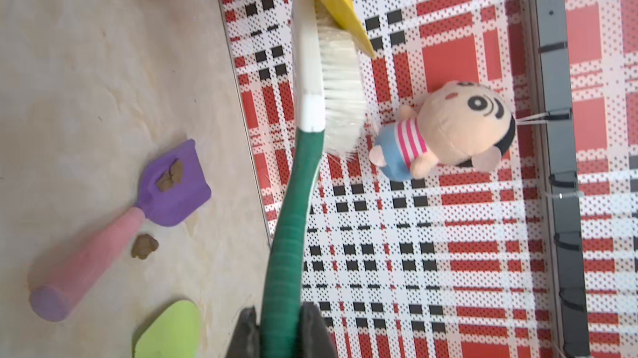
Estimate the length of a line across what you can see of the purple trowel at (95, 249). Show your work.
Physical size ≈ 19.7 cm
Opposite edges: (31, 304), (199, 164)
Size in pixels = sqrt((199 - 31)^2 + (304 - 164)^2) = 219 px
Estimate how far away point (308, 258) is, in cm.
63.1
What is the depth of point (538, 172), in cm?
46.5
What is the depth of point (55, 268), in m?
0.21
